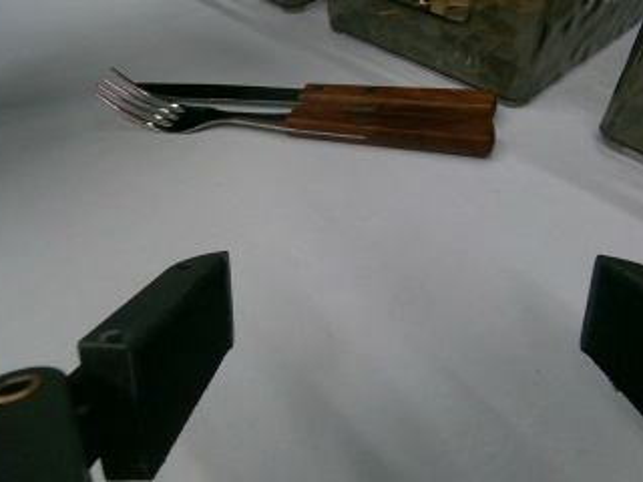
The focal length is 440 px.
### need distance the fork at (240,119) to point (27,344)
Between the fork at (240,119) and point (27,344), the distance is 13.4 centimeters.

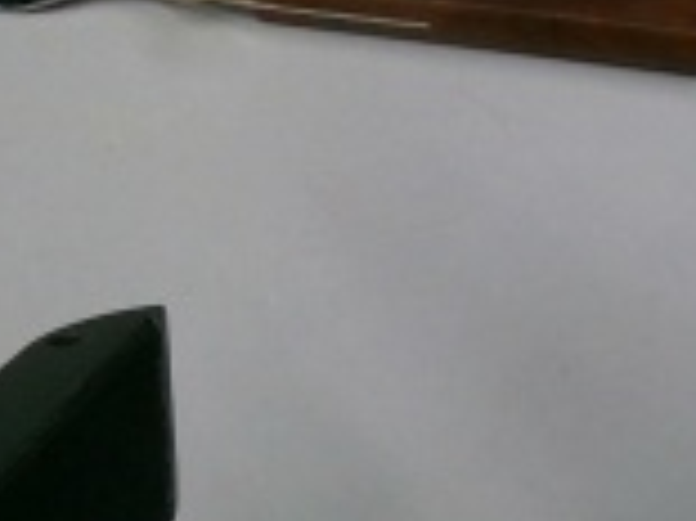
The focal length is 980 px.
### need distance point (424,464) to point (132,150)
Between point (424,464) and point (132,150), the distance is 9.4 centimeters.

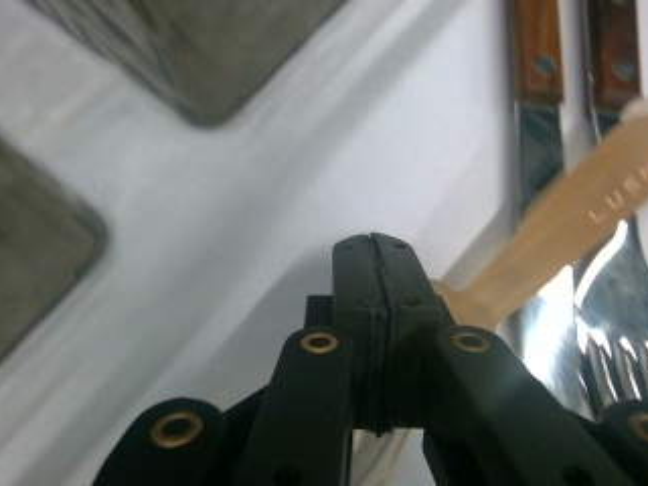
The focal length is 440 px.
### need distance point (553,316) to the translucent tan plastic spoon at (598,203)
Between point (553,316) and the translucent tan plastic spoon at (598,203), the distance is 3.0 centimeters.

